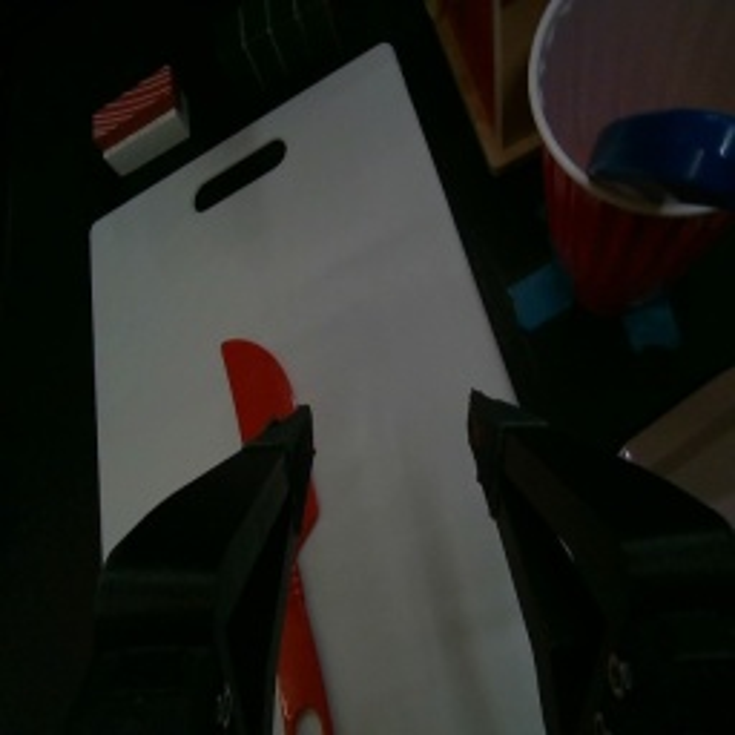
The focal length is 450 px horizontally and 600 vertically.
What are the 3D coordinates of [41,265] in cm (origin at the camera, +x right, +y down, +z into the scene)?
(-27.6, -6.3, 37.5)

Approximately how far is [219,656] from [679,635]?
2.87 inches

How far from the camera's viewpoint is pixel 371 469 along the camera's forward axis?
0.251 meters

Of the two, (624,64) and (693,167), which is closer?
(693,167)

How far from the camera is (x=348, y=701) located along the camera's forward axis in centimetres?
22.0

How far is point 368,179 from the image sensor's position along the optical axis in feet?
1.009

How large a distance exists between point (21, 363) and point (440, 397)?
1.072ft

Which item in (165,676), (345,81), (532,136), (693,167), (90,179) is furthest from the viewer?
(90,179)

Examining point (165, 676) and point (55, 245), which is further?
point (55, 245)

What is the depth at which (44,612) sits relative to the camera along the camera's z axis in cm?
27.9

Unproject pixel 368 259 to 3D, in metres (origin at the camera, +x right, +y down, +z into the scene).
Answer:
(-0.001, -0.051, 0.290)

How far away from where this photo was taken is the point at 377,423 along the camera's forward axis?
0.257 meters

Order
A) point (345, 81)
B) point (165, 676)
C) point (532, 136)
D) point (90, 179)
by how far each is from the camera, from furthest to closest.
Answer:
1. point (90, 179)
2. point (345, 81)
3. point (532, 136)
4. point (165, 676)

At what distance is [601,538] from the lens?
7.8 cm

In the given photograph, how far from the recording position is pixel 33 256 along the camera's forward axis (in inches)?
15.04

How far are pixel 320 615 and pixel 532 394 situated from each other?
0.143 meters

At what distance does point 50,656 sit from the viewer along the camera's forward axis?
269 mm

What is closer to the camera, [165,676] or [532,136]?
[165,676]

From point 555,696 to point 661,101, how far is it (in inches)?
8.59

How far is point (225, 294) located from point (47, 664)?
0.657 ft

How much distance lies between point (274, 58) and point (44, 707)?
1.162 ft

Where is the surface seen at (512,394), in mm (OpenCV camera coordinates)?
(77, 12, 244)

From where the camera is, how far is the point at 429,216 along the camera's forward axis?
0.287 m
